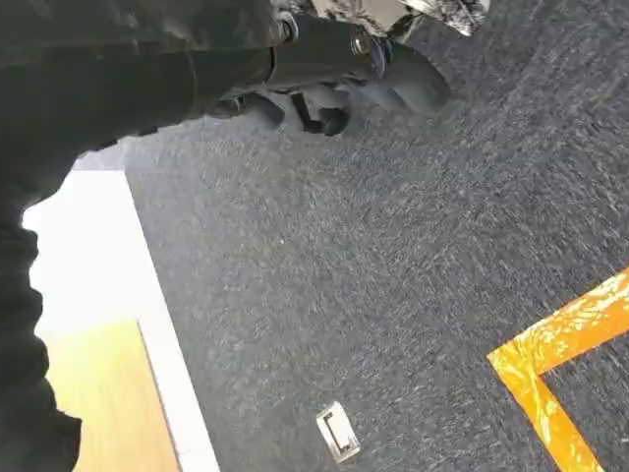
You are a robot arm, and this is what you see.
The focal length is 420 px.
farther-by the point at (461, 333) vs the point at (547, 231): 5.0 inches.
